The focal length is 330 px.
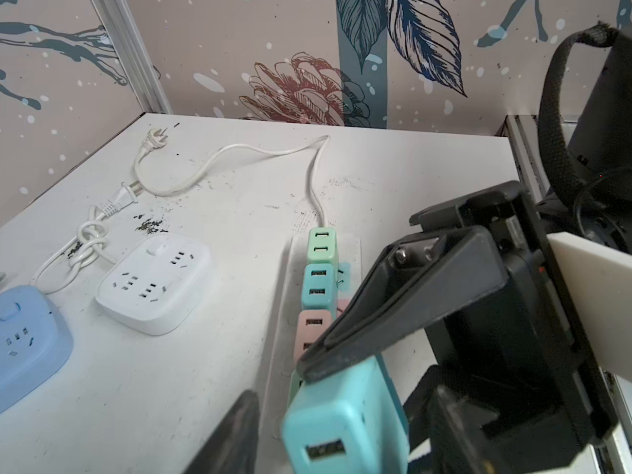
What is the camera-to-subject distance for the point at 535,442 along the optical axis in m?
0.113

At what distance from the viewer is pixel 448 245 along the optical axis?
125 millimetres

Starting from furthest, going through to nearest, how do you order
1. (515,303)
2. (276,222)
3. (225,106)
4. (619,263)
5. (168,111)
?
(168,111) > (225,106) > (276,222) > (515,303) > (619,263)

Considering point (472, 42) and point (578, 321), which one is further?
point (472, 42)

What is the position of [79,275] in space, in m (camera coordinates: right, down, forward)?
(-0.280, 0.041, 0.421)

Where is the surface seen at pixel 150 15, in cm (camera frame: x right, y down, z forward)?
(-30.5, -38.5, 61.0)

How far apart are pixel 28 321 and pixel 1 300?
0.044 m

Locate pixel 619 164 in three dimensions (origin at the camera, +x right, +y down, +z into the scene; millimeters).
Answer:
(137, -30, 135)

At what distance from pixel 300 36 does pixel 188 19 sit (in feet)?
0.694

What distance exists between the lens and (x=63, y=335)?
343 mm

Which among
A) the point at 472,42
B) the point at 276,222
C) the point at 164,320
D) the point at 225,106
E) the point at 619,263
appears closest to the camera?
the point at 619,263

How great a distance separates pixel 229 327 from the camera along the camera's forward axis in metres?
0.348

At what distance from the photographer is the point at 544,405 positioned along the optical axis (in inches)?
4.68

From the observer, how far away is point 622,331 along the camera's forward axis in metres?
0.103

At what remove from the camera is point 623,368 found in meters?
0.109

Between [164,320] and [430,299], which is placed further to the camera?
[164,320]

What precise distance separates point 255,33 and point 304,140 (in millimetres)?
200

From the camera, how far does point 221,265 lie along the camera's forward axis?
40.3 cm

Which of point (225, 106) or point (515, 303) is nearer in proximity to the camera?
point (515, 303)

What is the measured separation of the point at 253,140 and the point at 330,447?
1.790ft

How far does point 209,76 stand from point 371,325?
2.240 feet

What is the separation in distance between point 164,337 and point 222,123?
415 mm

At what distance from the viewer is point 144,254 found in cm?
38.6
